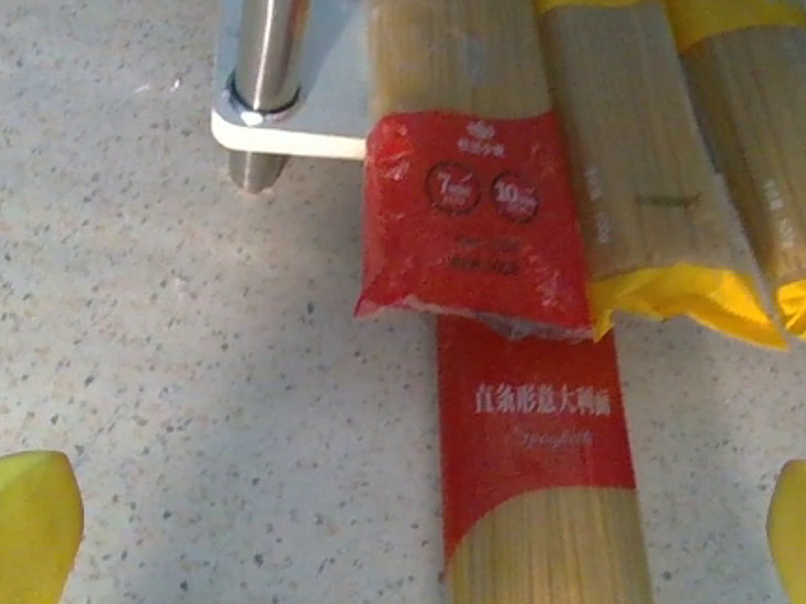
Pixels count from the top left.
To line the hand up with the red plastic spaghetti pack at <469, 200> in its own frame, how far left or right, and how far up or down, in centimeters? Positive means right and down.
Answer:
(+1.6, +3.5)
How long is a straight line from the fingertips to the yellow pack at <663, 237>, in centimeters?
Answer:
20.8
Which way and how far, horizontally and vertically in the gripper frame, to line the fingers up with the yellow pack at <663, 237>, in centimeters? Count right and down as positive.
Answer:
(+9.1, +5.4)
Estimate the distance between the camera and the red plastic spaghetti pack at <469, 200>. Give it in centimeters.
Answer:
25.9
